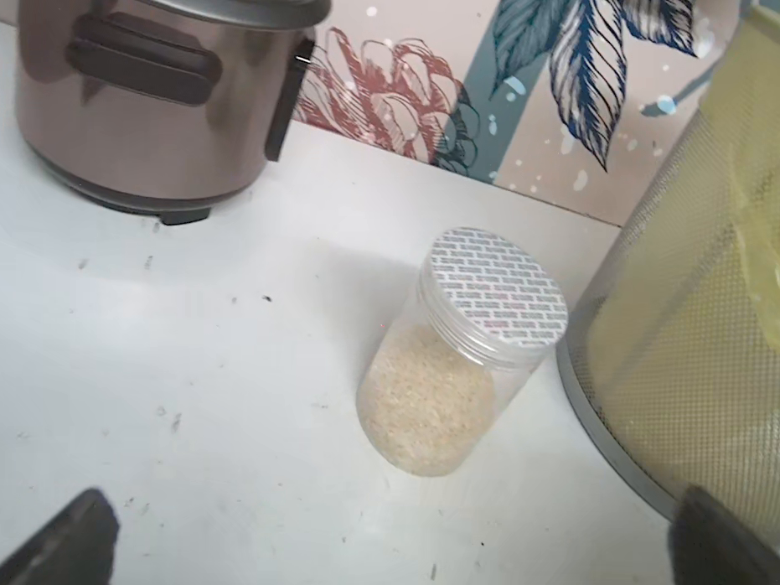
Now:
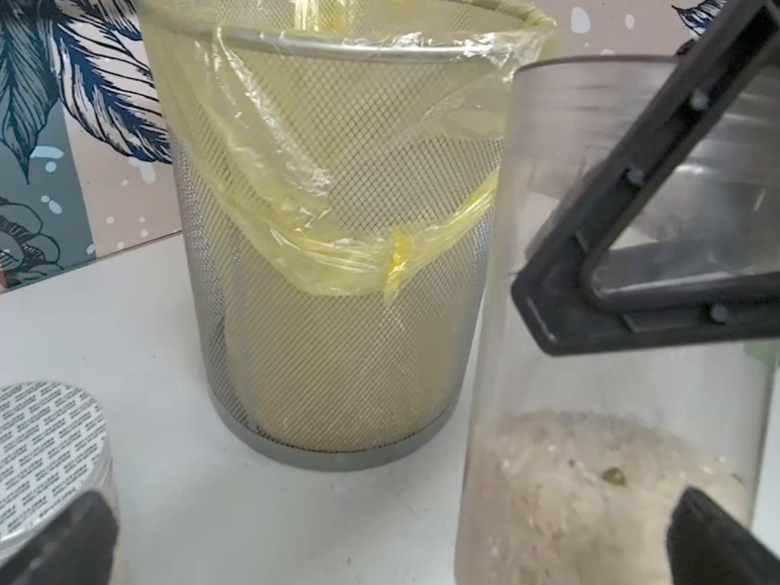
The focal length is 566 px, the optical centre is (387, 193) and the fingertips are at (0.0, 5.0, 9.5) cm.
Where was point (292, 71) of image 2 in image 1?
out of view
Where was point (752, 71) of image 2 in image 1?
out of view
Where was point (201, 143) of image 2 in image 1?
[754, 158]
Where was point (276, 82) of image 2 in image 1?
out of view
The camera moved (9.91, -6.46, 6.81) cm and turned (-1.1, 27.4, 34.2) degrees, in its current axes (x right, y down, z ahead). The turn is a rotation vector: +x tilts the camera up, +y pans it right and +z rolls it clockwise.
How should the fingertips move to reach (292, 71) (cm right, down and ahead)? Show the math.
Same point in image 1: out of view, so can't triangulate
Depth by eye ≈ 26.2 cm
Right of the camera ≈ -4.4 cm
Down from the camera ≈ -5.3 cm
From the fingertips = (right, down, depth) − fingertips = (-4.4, -5.3, 26.2) − (0.0, 5.0, 9.5) = (-4.4, -10.3, 16.7) cm
Between the fingers? no
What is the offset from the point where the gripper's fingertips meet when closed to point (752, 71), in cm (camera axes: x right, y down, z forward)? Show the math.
Same point in image 1: out of view, so can't triangulate
Depth by eye ≈ 9.3 cm
Right of the camera = (x − centre x) × depth / focal length = (752 − 387) × 9.3 / 566 = 6.0 cm
Down from the camera = (y − centre y) × depth / focal length = (71 − 193) × 9.3 / 566 = -2.0 cm
From the fingertips = (right, down, depth) − fingertips = (6.0, -2.0, 9.3) − (0.0, 5.0, 9.5) = (6.0, -7.0, -0.2) cm
Between the fingers? no
